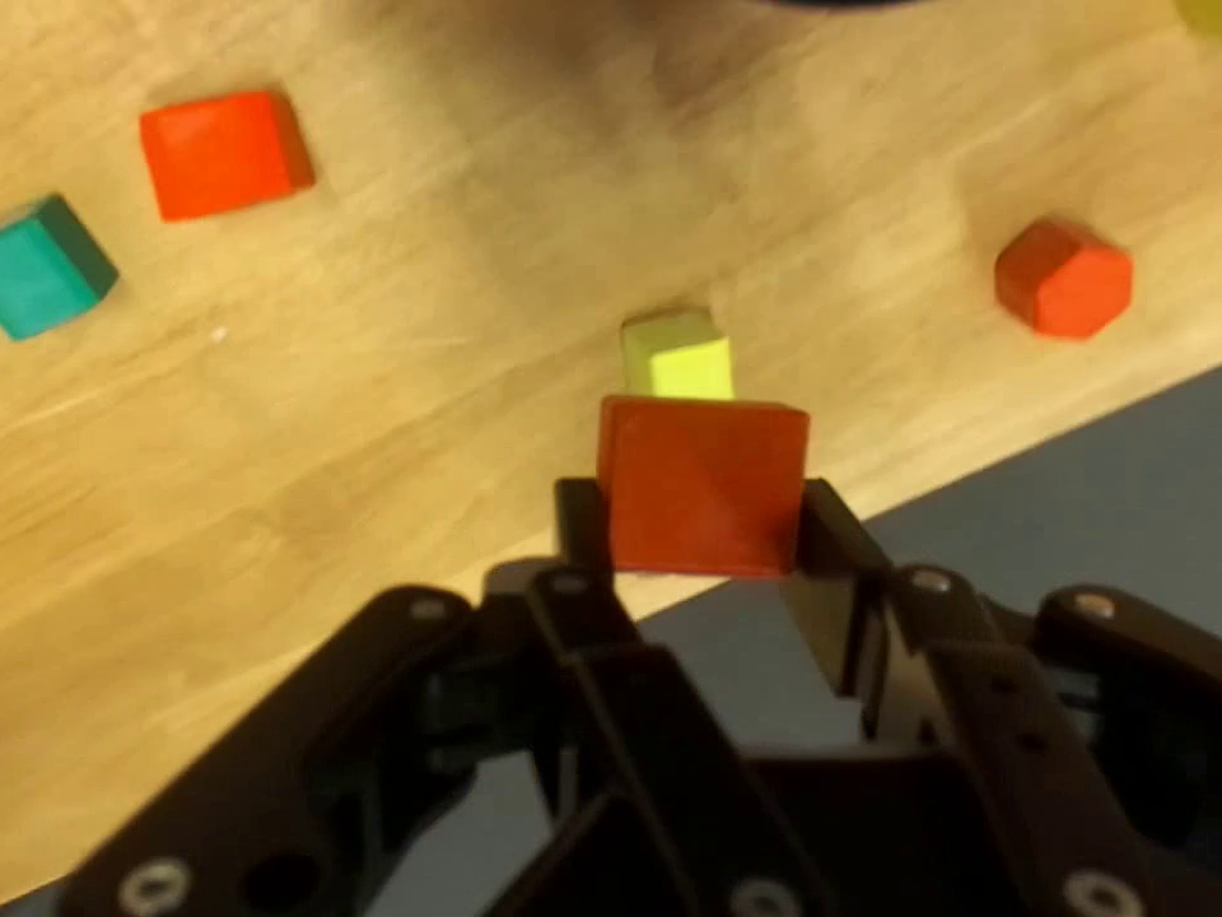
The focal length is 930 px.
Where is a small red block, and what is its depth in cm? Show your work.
Pixel: (1063, 271)
Opposite edges: (1008, 246), (1117, 314)
Size in the image = sqrt((1117 - 1008)**2 + (314 - 246)**2) = 128 px
Physical size ~ 4.4 cm
Depth = focal length * physical size / size in the image = 930 * 4.4 / 128 = 32.0 cm
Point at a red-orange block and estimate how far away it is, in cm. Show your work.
Pixel: (702, 460)
Opposite edges: (598, 481), (801, 492)
Size in the image = sqrt((801 - 598)**2 + (492 - 481)**2) = 203 px
Physical size ~ 3.4 cm
Depth = focal length * physical size / size in the image = 930 * 3.4 / 203 = 15.6 cm
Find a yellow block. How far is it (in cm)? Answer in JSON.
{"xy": [672, 345], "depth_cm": 32.9}
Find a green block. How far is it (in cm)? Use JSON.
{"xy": [33, 269], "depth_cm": 29.3}
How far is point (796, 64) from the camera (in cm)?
30.4
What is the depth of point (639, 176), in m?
0.319
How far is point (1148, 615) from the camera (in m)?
0.118
